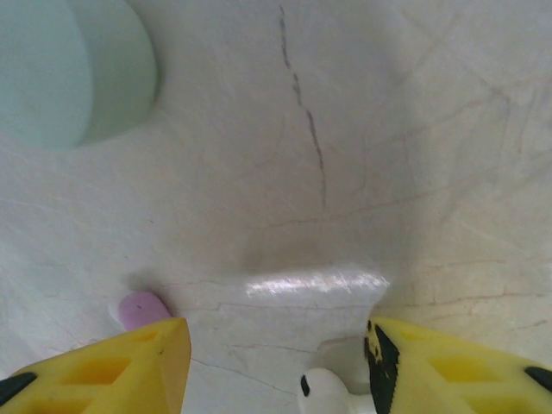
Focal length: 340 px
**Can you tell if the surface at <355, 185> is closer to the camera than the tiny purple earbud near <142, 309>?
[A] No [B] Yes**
B

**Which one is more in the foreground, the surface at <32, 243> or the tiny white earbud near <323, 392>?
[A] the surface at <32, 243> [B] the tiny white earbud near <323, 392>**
B

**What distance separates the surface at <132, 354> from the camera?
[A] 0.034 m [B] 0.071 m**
B

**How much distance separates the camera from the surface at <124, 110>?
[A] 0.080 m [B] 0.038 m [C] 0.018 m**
A

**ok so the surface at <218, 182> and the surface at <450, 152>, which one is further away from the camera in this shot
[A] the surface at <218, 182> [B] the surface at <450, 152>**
A

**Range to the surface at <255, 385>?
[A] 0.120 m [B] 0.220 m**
A

